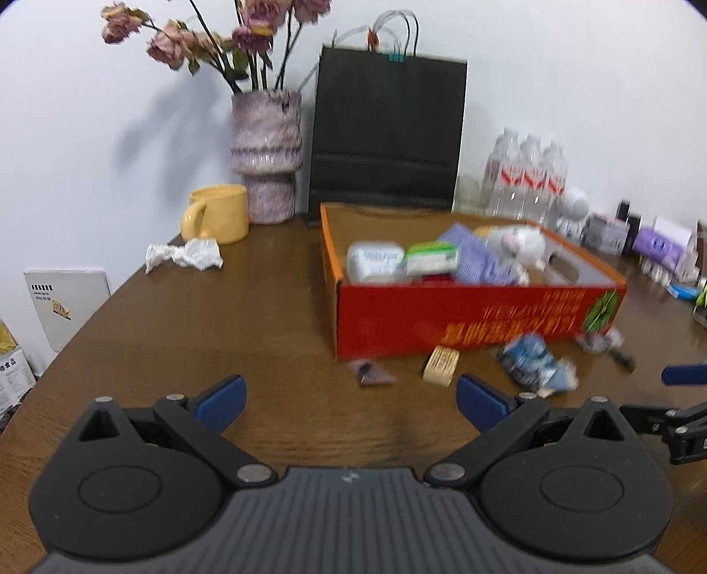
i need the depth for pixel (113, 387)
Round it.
21 centimeters.
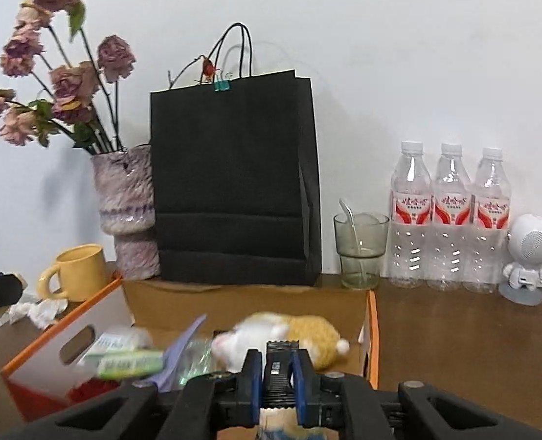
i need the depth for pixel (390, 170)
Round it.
56 centimeters.
